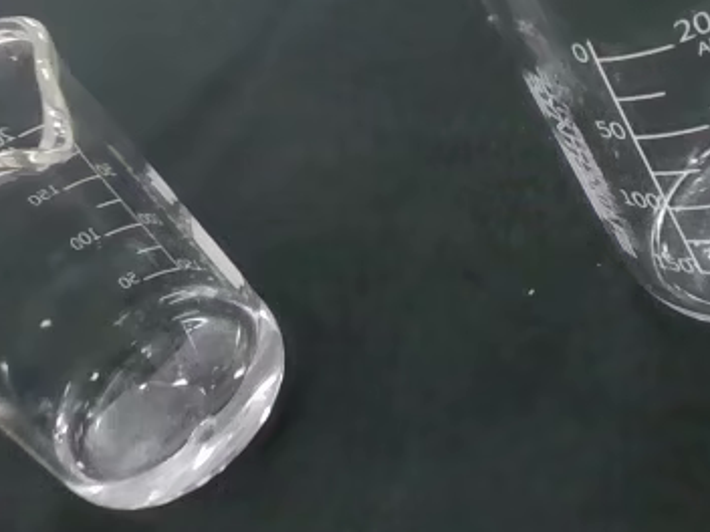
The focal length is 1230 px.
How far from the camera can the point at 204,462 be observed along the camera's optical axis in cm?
27.9

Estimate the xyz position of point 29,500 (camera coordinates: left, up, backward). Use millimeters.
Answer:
(81, -59, -308)

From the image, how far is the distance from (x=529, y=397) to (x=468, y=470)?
20 mm

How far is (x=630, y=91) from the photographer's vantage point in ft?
0.669

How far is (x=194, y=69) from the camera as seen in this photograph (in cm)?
43.4

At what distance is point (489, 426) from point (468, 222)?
2.54 inches

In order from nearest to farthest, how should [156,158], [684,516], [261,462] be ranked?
[684,516] → [261,462] → [156,158]

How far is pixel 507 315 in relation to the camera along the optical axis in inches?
10.75

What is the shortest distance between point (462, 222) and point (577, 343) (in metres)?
0.055

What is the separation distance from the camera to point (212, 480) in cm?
28.1

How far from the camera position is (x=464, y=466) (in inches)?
9.85

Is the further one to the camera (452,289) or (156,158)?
(156,158)

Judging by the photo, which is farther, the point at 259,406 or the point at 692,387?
the point at 259,406

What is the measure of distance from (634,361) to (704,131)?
0.186ft

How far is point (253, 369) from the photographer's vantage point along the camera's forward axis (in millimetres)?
286

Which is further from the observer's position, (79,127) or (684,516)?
(79,127)

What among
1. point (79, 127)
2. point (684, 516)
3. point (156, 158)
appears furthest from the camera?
point (156, 158)

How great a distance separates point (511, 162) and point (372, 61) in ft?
0.277

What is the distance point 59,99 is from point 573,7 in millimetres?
105

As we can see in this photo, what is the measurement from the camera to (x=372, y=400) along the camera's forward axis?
275 millimetres

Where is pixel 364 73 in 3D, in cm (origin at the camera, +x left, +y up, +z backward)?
(-0.3, 5.9, -37.6)

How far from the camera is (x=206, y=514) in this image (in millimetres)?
275

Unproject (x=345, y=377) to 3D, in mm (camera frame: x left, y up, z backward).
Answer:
(2, -26, -284)
